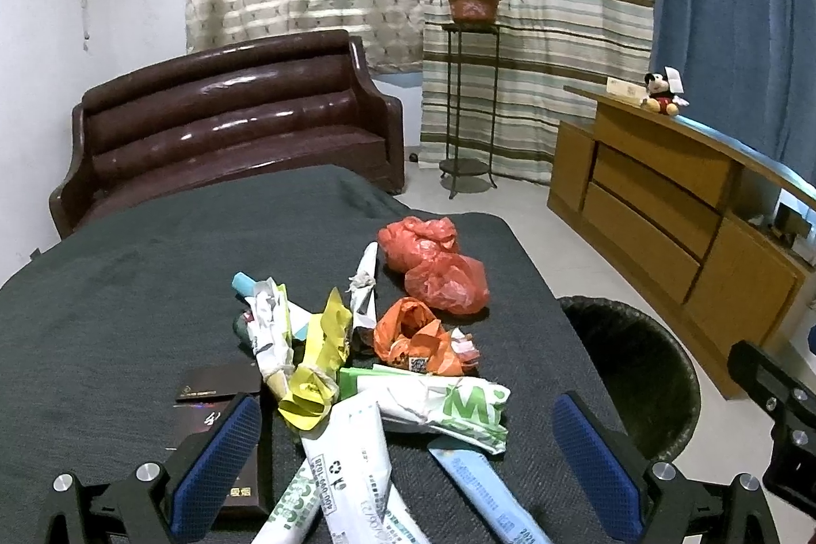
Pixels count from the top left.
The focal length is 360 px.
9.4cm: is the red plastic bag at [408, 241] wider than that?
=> No.
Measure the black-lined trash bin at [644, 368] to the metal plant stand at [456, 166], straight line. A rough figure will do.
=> About 164cm.
